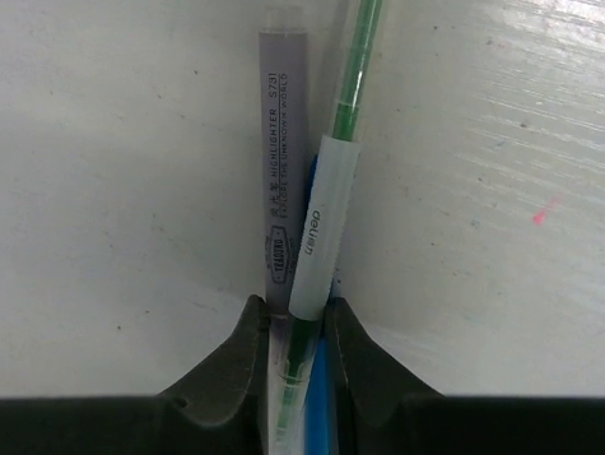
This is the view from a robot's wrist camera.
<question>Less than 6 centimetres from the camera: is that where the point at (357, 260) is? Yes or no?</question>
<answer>no</answer>
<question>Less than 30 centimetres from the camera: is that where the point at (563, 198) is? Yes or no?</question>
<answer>yes</answer>
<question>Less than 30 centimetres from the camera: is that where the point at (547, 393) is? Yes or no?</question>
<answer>yes</answer>
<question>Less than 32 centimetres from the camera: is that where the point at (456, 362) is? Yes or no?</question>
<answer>yes</answer>
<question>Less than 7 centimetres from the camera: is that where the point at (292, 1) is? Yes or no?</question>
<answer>no</answer>
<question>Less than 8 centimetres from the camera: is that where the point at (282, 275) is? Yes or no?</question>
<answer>no</answer>
